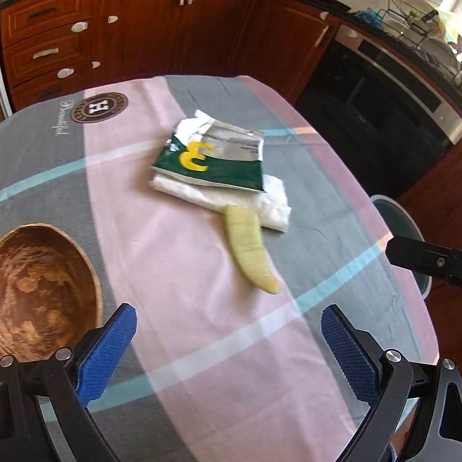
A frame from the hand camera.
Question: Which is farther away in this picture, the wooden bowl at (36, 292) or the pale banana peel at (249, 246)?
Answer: It would be the pale banana peel.

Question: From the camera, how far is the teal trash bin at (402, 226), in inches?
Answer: Roughly 16.7 in from the viewpoint.

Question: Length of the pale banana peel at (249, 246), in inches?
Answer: My estimate is 3.0 in.

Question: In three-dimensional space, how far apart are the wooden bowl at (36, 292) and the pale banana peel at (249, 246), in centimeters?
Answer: approx 18.0 cm

